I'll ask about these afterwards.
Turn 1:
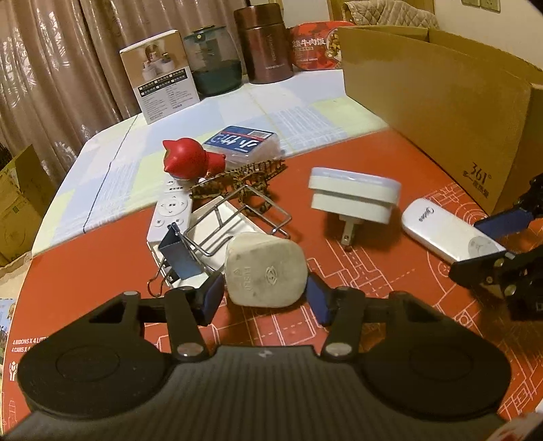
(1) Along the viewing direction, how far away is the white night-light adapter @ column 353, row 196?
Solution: It's about 15.5 cm away.
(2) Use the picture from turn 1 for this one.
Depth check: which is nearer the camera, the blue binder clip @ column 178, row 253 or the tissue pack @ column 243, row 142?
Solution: The blue binder clip is the nearer one.
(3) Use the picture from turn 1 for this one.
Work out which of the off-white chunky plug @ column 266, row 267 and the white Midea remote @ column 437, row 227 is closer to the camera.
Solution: It's the off-white chunky plug.
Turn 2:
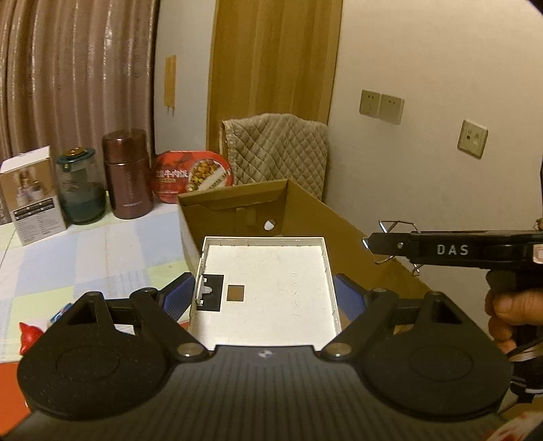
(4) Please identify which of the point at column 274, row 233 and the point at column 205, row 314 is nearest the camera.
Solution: The point at column 205, row 314 is the nearer one.
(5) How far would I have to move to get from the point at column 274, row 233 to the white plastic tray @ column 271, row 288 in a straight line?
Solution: That's roughly 38.0 cm.
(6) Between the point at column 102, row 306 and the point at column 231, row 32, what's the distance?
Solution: Somewhere around 73.5 cm.
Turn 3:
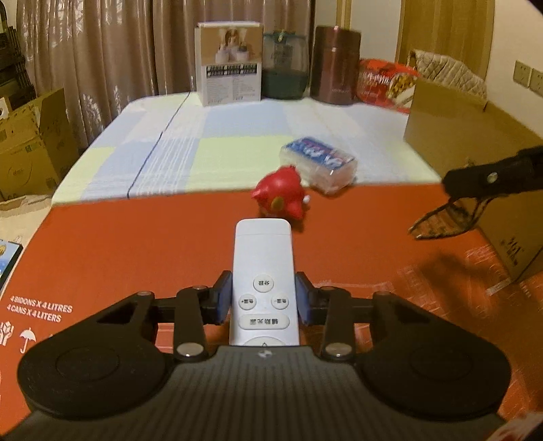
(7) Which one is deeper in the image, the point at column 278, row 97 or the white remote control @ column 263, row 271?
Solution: The point at column 278, row 97 is further away.
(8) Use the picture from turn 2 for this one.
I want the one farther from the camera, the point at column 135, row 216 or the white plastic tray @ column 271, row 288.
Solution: The point at column 135, row 216 is the farther one.
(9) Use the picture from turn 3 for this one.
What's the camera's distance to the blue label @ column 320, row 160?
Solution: I'd say 27.7 cm.
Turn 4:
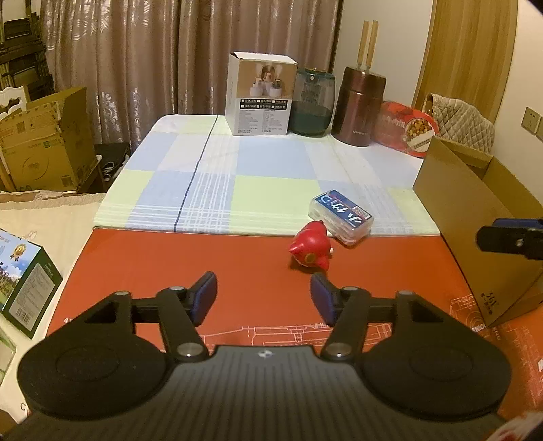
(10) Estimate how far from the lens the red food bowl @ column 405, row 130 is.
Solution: That's 59.5 cm.
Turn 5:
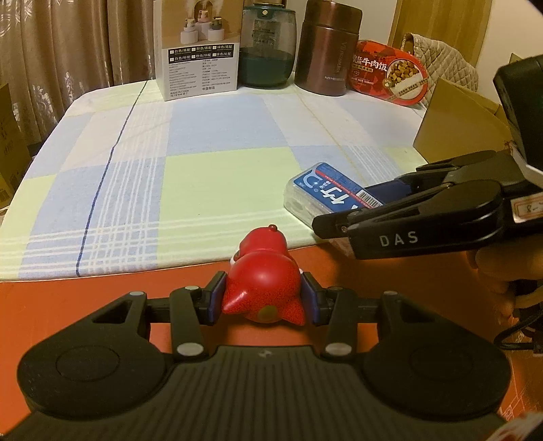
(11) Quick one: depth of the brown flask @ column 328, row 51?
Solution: The camera is 38.5 cm from the brown flask @ column 328, row 51.
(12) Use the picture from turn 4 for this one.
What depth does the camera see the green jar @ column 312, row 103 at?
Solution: That's 54.7 cm.
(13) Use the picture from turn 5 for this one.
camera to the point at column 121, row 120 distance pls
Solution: The camera is 32.2 cm from the point at column 121, row 120.
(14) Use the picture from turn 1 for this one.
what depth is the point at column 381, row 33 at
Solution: The depth is 22.0 cm.
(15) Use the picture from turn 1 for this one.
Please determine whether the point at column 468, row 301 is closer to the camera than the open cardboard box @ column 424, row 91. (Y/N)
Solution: Y
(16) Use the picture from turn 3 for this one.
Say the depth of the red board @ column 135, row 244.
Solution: About 21.6 cm.
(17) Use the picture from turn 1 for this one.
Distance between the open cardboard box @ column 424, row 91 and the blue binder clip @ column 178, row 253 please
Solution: Roughly 28.0 cm.
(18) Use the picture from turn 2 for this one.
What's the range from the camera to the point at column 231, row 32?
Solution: The depth is 56.8 cm.
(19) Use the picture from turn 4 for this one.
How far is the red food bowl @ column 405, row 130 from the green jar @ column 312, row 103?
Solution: Roughly 28.2 cm.
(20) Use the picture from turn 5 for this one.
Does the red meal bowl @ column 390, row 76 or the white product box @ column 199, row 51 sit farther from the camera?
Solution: The red meal bowl is further.
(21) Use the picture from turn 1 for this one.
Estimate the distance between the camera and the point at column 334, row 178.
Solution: Maybe 16.0 cm.
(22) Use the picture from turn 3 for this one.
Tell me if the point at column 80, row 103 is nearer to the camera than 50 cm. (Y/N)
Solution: N
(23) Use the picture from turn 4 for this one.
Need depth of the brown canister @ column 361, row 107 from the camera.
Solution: 54.3 cm or so.
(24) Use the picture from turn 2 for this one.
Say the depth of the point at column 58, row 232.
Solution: About 44.7 cm.
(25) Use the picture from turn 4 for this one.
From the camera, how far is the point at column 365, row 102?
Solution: It's about 53.6 cm away.
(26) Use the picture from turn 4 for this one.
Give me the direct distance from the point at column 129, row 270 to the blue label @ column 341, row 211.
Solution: My estimate is 28.4 cm.
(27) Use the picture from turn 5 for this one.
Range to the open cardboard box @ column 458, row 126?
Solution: Maybe 25.0 cm.
